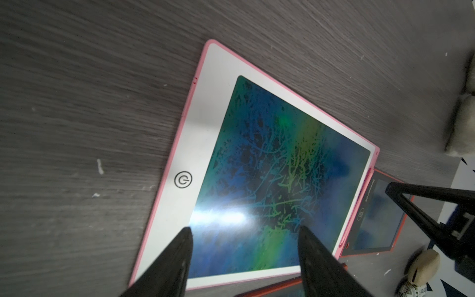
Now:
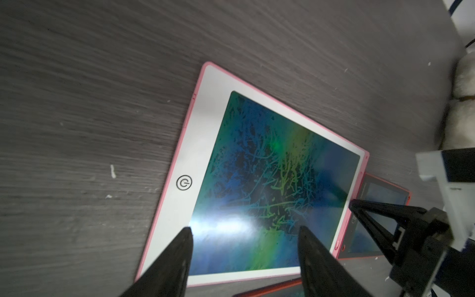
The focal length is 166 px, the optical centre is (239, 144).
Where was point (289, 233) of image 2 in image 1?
[294, 232]
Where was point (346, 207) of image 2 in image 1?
[354, 204]
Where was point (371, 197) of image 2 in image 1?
[377, 194]
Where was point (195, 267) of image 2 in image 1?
[195, 269]
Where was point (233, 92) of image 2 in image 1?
[240, 77]
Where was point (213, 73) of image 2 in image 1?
[217, 54]
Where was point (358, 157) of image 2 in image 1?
[369, 152]
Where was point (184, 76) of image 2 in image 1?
[184, 56]
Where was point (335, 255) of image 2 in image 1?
[339, 253]
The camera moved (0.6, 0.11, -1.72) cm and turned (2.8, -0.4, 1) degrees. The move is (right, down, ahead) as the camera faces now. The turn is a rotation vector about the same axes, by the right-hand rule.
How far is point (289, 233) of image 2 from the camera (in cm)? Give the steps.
In image 1: (294, 232)
Lens distortion: small, but non-square pixels can throw off triangulation
Estimated depth ~ 21.1 cm
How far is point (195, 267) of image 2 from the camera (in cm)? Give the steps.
In image 1: (195, 269)
Lens distortion: small, but non-square pixels can throw off triangulation
Estimated depth ~ 15.9 cm
